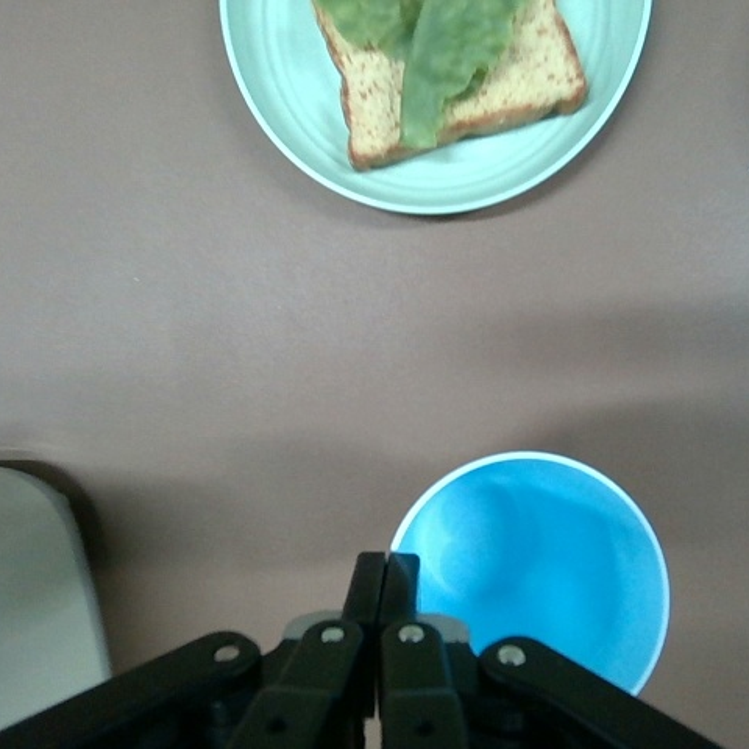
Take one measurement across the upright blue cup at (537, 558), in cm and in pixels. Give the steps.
Physical size: about 7.7 cm
Opposite edges: (401, 521), (670, 595)
Size in pixels = sqrt((670 - 401)^2 + (595 - 521)^2) = 279 px
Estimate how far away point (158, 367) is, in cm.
33.2
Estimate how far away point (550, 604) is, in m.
0.208
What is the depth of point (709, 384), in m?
0.313
